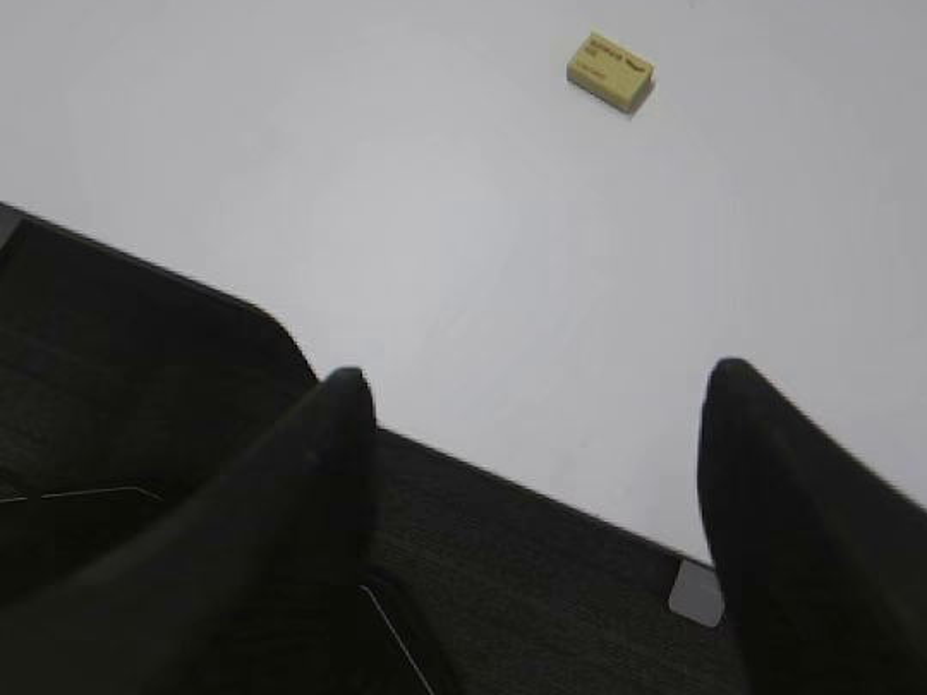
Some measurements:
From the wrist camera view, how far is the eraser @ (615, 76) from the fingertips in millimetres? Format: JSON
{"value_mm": 258}
